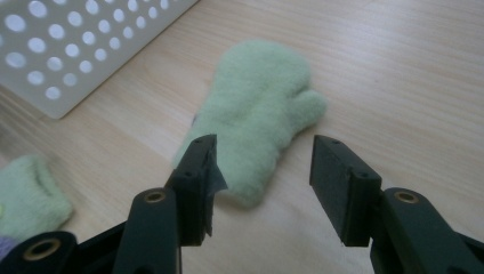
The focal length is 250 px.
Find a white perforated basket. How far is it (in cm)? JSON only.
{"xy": [86, 47], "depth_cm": 18.1}
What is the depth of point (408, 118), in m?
0.17
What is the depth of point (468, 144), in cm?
15.5
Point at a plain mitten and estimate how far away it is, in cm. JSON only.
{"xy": [257, 127], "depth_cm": 15.5}
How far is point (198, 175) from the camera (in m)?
0.07
